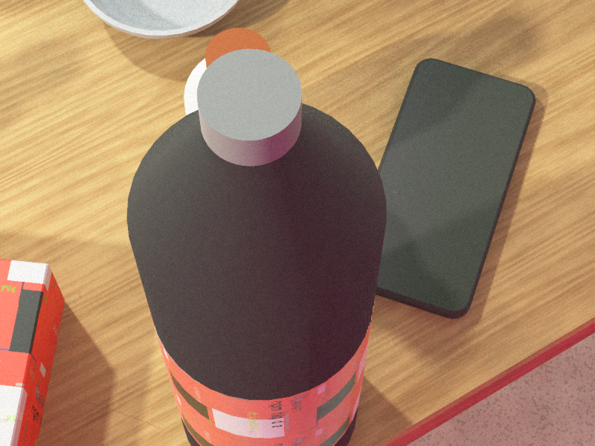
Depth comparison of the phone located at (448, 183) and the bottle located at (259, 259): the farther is the phone.
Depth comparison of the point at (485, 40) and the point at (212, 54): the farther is the point at (485, 40).
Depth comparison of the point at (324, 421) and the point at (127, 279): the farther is the point at (127, 279).
